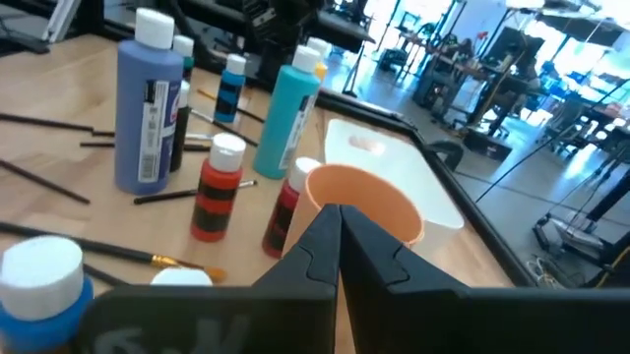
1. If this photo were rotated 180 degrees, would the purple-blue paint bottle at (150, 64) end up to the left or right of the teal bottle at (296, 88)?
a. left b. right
b. right
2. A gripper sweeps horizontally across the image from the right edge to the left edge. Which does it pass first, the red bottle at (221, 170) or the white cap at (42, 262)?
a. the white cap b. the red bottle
b. the red bottle
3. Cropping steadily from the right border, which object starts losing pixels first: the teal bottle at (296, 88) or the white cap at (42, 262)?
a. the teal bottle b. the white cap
a. the teal bottle
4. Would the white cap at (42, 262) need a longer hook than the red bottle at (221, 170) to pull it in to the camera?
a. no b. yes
a. no
